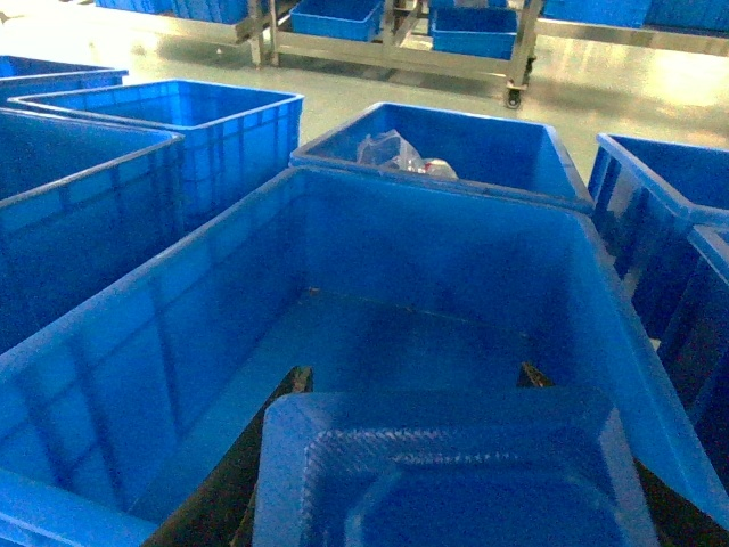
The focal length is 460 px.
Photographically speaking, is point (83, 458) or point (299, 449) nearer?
point (299, 449)

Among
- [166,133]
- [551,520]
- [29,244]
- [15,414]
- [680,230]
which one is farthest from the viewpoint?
[166,133]

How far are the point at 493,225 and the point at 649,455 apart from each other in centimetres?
30.9

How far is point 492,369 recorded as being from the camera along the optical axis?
483 mm

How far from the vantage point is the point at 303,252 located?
0.555m

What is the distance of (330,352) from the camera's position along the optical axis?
19.20 inches

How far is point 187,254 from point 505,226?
0.321m

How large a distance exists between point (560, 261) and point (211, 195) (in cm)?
51.0

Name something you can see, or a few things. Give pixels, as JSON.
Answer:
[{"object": "crumpled clear bag", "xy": [387, 149]}]

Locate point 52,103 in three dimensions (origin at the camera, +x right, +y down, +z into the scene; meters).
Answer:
(-0.511, -0.290, 0.726)

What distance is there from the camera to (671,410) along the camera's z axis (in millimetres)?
226

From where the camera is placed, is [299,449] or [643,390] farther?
[643,390]

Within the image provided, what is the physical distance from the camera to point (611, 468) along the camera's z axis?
0.061 meters

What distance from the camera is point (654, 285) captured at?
1.710 ft

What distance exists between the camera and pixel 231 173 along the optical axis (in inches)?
29.35

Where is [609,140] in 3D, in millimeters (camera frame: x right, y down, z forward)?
(403, -248, 783)

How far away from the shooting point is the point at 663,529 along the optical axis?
62 millimetres

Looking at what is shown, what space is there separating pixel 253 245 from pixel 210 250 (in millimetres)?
73
